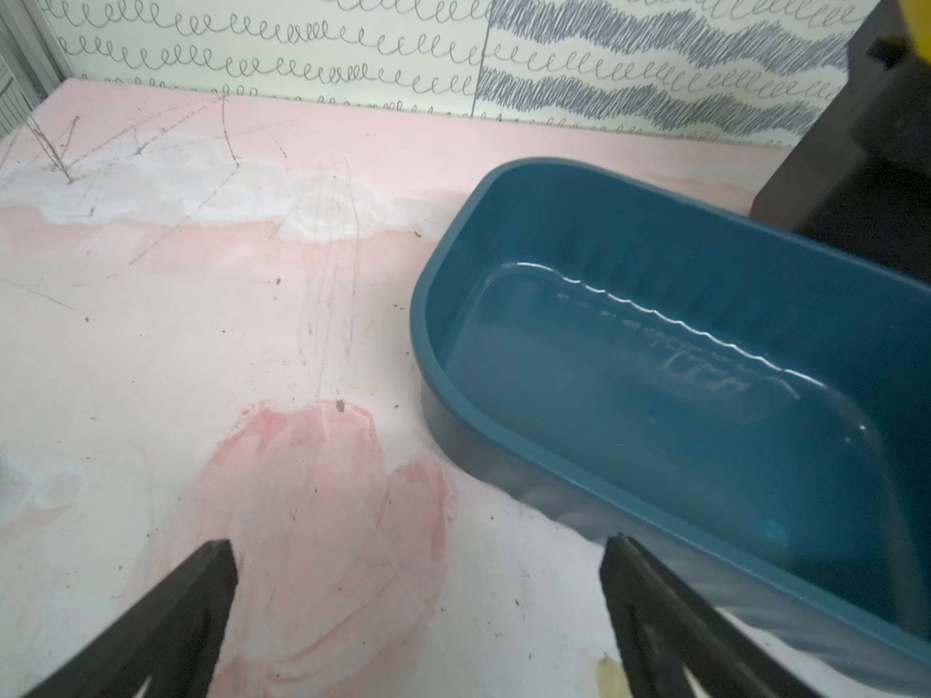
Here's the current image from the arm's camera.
**The storage box located at [423, 326]: how do the jaws need to move on all three axes to get there? Tell me briefly.**
0.2 cm to the right, 3.1 cm up and 6.0 cm forward from the fingertips.

